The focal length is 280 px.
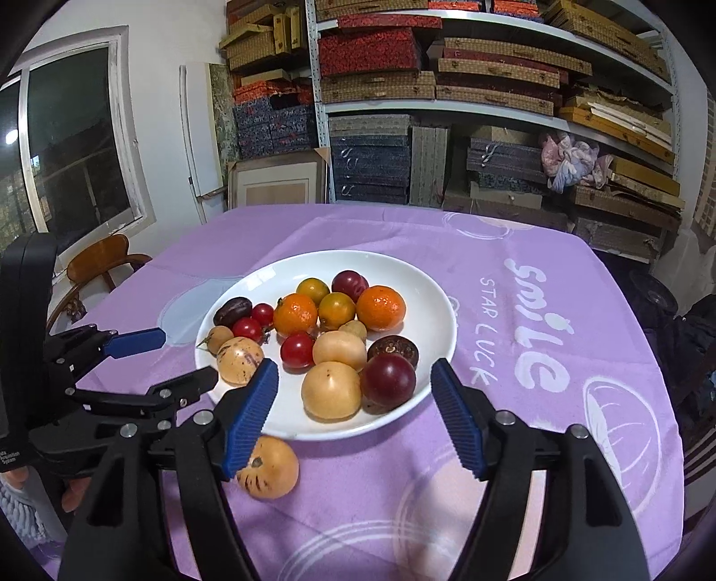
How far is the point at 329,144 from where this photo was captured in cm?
123.9

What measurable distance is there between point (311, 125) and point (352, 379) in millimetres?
1429

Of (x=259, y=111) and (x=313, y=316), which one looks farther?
(x=259, y=111)

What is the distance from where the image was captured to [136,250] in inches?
40.87

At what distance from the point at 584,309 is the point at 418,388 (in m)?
0.290

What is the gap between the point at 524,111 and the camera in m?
0.800

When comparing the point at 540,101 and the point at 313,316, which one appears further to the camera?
the point at 540,101

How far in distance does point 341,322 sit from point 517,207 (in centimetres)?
115.8

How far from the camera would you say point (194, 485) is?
4.5cm

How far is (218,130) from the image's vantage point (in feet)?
4.170

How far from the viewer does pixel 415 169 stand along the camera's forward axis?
118.6 centimetres

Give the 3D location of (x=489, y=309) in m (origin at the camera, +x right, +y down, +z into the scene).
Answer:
(0.165, 0.018, 0.305)

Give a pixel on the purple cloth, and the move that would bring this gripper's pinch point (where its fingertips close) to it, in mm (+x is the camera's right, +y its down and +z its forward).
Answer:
[514, 250], offset (282, -114, 291)

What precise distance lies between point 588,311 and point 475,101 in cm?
103.5

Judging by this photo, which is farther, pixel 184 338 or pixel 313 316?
pixel 184 338

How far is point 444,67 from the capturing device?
808mm

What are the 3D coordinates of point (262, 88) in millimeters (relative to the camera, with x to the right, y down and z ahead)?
(-528, -1198, 1205)

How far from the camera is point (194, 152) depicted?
1195 mm
